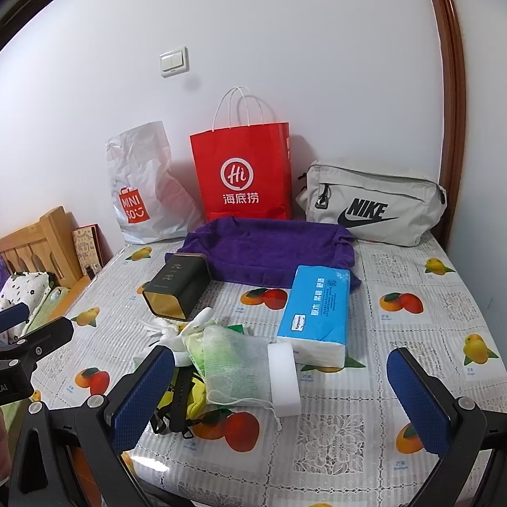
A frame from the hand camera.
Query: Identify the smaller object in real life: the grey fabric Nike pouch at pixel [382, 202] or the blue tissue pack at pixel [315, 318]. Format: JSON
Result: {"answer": "blue tissue pack"}
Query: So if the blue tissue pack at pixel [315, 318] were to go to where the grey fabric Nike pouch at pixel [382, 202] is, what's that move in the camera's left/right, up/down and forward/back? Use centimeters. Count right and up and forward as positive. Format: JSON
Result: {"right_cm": 19.3, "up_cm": 22.8, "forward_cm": 21.2}
